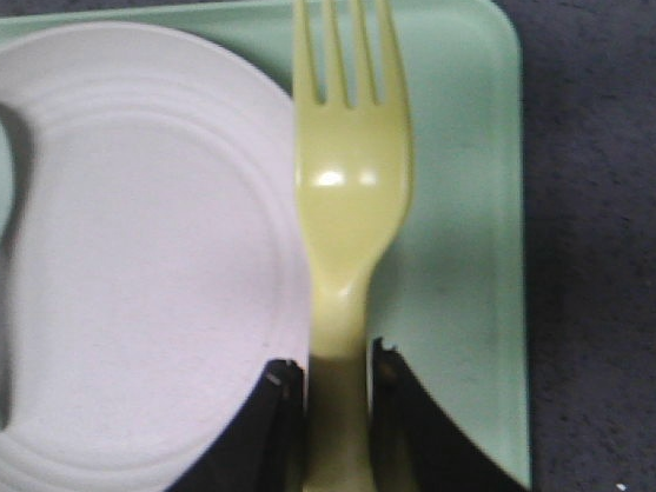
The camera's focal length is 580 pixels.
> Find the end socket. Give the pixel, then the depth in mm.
I can't tell, because I don't see any end socket.
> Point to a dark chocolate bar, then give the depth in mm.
I can't spot any dark chocolate bar.
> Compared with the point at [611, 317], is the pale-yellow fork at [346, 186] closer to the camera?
Yep.
